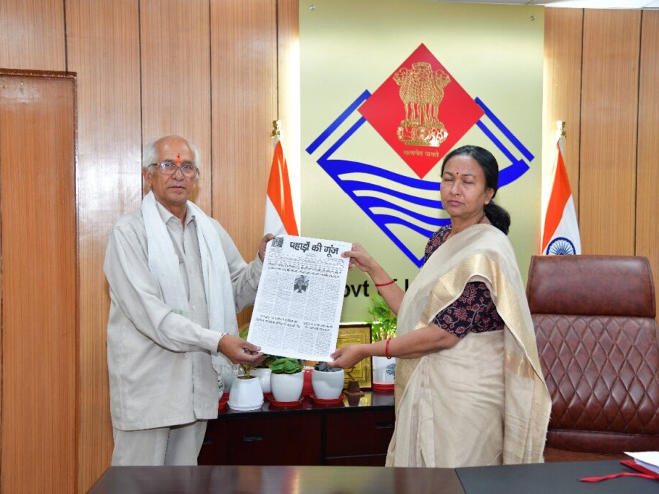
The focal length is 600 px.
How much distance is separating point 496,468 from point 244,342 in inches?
42.3

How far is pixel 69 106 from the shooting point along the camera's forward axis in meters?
3.09

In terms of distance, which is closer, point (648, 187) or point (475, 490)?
point (475, 490)

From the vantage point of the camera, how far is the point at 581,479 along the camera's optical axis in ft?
4.35

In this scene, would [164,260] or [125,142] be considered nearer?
[164,260]

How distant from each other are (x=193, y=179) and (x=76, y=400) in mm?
1467

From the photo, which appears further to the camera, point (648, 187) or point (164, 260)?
point (648, 187)

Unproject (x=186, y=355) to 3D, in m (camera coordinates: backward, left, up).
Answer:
(-2.30, 0.55, -0.42)

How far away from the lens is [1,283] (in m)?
3.08

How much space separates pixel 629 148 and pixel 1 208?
3512 mm

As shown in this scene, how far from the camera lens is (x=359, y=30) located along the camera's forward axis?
3272mm

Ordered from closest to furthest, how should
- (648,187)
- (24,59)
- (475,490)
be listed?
1. (475,490)
2. (24,59)
3. (648,187)

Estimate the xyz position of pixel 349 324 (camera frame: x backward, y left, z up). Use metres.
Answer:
(-3.17, -0.11, -0.41)

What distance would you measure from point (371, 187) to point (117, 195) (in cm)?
135

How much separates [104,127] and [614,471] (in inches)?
106

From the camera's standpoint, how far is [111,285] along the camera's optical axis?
92.0 inches

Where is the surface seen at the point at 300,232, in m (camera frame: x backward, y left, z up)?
(-3.28, 0.16, 0.08)

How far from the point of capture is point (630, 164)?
3.55 metres

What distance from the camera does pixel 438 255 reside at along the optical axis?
2.11m

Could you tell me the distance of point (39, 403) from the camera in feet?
10.2

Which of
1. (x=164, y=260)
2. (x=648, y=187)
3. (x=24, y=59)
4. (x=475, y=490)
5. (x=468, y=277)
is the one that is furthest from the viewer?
(x=648, y=187)

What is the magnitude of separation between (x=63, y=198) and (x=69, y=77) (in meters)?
0.62

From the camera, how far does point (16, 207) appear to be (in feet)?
10.1
